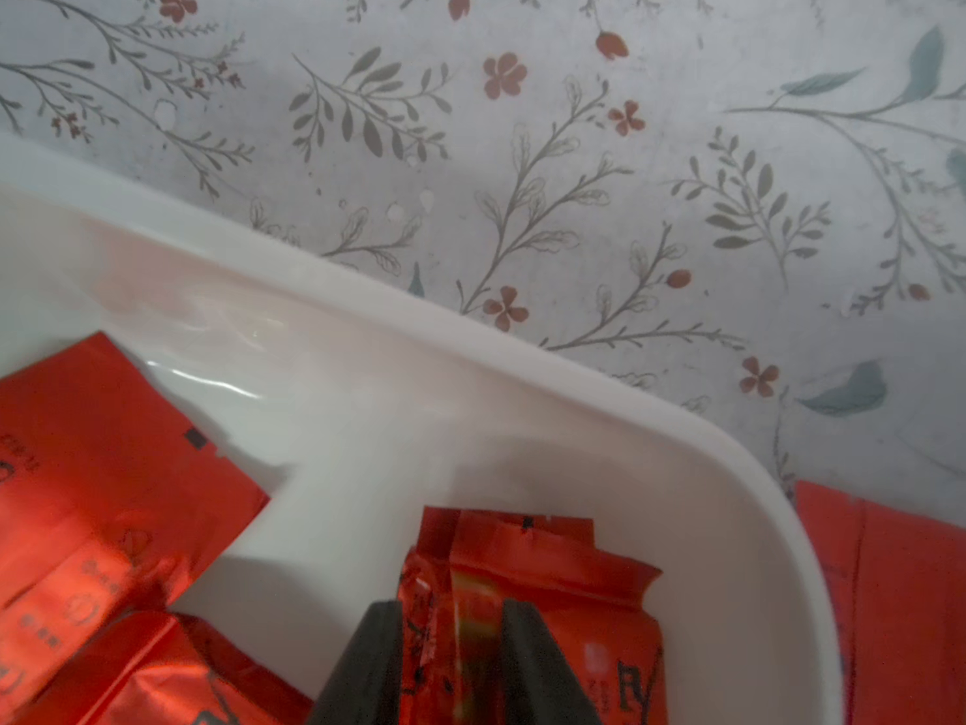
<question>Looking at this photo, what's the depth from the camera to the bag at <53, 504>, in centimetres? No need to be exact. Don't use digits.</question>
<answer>ten centimetres</answer>
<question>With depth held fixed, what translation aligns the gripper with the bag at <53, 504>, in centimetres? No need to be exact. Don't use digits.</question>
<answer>left nine centimetres, up two centimetres</answer>
